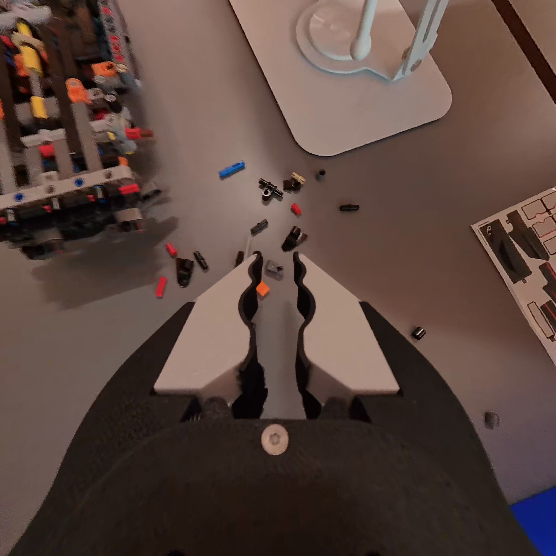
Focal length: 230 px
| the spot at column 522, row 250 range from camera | 8 inches |
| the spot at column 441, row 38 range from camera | 10 inches |
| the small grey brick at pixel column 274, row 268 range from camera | 7 inches |
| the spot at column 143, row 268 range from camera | 7 inches |
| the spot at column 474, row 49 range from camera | 10 inches |
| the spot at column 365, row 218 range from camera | 8 inches |
